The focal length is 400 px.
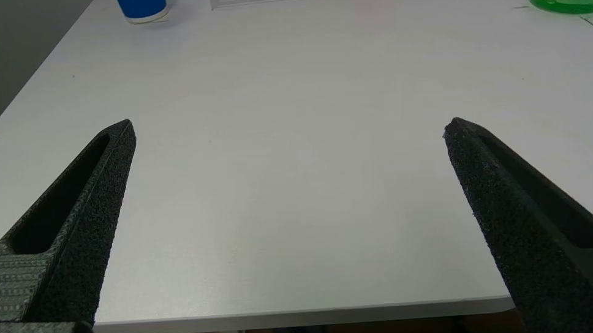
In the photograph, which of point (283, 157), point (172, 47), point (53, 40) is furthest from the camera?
point (53, 40)

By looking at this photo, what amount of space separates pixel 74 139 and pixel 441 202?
0.999ft

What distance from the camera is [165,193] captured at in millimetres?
286

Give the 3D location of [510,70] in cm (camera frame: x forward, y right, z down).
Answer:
(36.5, 19.1, -8.7)

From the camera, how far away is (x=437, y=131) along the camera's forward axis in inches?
12.38

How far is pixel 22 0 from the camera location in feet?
2.336

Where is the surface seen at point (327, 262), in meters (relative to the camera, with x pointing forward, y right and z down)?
(0.240, 0.018, 0.056)

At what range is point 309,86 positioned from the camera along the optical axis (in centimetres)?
36.8

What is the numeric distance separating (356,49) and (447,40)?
0.093 meters

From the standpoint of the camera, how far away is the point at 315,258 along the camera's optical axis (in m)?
0.242

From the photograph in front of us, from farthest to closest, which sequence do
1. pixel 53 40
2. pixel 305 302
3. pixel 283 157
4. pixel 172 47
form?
pixel 53 40
pixel 172 47
pixel 283 157
pixel 305 302

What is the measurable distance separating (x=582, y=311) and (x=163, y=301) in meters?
0.206

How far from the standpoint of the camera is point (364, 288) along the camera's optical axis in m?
0.227

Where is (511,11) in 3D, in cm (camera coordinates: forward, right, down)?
(44.5, 23.7, -17.2)

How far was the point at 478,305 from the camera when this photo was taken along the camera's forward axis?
0.222 metres

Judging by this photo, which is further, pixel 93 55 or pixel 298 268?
pixel 93 55

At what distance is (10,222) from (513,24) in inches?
19.71

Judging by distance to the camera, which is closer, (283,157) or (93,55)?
(283,157)

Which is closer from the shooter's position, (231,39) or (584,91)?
(584,91)

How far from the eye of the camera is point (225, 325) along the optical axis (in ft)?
0.733

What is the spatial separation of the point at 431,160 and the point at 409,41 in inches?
6.92

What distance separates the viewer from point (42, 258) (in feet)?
0.229

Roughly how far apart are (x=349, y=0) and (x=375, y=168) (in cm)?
30.0
